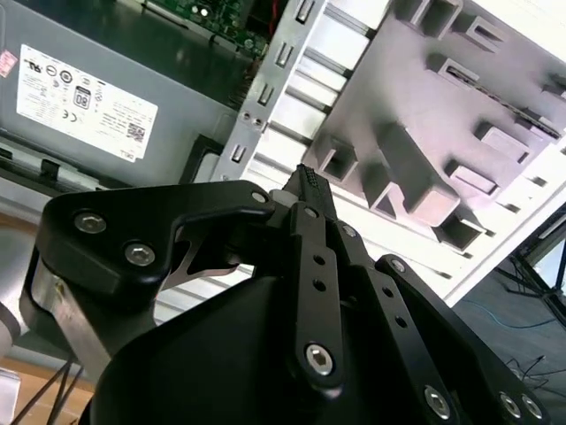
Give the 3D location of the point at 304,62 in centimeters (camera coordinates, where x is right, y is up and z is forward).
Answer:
(2.2, 14.1, 33.4)

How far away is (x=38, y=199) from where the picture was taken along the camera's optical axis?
0.743 ft

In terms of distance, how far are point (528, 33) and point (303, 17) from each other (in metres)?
0.267

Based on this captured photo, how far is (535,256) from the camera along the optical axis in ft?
4.282

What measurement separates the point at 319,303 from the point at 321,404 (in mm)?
23

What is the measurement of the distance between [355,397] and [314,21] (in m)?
0.158

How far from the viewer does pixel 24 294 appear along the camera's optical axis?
0.283 feet

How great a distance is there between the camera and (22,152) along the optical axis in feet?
0.700

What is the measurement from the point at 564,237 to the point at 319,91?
132.2 cm

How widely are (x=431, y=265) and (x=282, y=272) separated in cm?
40.5

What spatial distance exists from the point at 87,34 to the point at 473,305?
1858 mm

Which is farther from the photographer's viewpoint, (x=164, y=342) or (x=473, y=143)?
(x=473, y=143)

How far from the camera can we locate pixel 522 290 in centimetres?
158.8

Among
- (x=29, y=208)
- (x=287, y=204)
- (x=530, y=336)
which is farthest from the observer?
(x=530, y=336)

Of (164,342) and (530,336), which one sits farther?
(530,336)

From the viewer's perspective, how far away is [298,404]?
6.2 centimetres

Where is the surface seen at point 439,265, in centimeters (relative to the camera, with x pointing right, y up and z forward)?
(20.7, -7.3, 45.7)

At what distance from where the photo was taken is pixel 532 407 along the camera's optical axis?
8.2cm

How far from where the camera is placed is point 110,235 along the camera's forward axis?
0.250ft

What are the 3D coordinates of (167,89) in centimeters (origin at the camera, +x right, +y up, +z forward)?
(-6.5, 6.8, 19.9)

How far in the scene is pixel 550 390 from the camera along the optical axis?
201.7 centimetres

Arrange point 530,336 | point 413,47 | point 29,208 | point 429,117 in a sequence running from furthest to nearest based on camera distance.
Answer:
point 530,336, point 429,117, point 413,47, point 29,208

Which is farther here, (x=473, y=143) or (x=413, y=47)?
(x=473, y=143)
